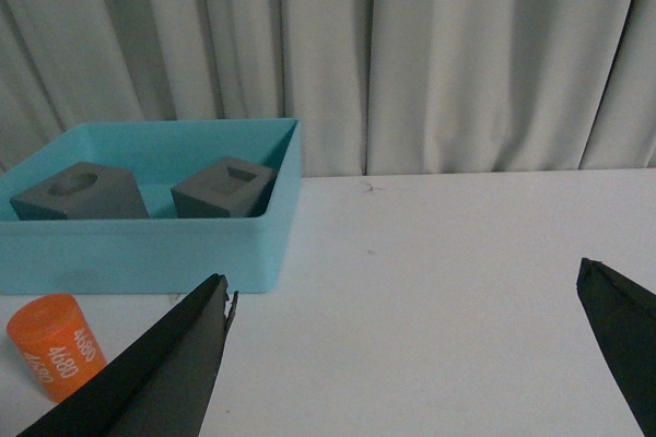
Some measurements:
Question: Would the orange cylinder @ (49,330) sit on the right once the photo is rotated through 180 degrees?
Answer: Yes

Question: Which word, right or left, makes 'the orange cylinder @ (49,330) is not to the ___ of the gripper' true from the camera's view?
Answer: Right

